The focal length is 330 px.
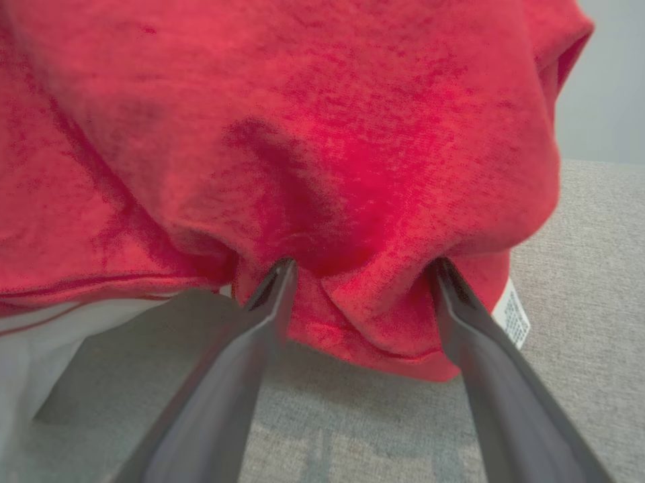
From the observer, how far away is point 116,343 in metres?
0.205

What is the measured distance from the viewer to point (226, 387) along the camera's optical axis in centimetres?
6.9

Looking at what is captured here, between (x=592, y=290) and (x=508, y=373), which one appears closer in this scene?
(x=508, y=373)

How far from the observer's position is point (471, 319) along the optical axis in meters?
0.077

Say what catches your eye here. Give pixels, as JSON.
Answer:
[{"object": "care label", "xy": [511, 314]}]

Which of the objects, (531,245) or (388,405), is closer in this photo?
(388,405)

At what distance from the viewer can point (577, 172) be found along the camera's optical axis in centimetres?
28.6

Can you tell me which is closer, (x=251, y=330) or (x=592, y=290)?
(x=251, y=330)

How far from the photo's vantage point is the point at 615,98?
49.8 cm

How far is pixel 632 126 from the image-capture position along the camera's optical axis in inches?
20.12

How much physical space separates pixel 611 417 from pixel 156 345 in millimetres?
226

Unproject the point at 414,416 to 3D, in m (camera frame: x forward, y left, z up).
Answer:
(0.141, -0.040, -0.076)

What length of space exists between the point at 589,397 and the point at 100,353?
10.03 inches

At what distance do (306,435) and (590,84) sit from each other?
67.5 centimetres

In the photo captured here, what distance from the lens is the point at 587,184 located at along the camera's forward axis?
10.38 inches

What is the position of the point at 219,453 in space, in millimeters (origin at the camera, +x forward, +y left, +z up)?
(63, 19, -39)

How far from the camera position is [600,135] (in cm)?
54.0

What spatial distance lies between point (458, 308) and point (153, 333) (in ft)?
0.614
